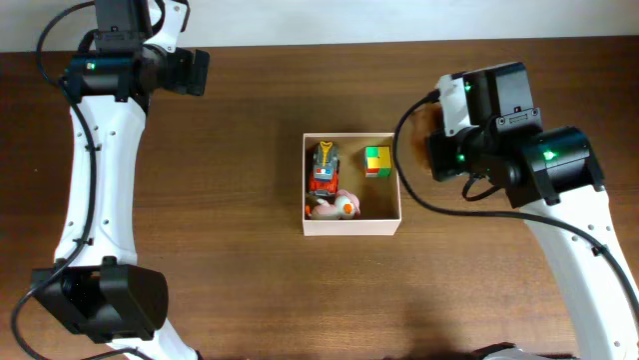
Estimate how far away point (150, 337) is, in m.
0.502
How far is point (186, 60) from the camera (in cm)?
66.3
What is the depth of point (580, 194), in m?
0.419
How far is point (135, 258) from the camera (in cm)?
47.3
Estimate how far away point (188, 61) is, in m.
0.663
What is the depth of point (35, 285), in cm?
42.2
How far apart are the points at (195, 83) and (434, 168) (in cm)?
37.7
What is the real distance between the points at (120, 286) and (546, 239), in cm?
40.5
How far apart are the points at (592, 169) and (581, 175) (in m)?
0.013
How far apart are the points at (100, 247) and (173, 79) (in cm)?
31.7
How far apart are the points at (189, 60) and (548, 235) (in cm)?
51.9
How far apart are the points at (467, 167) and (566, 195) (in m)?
0.156
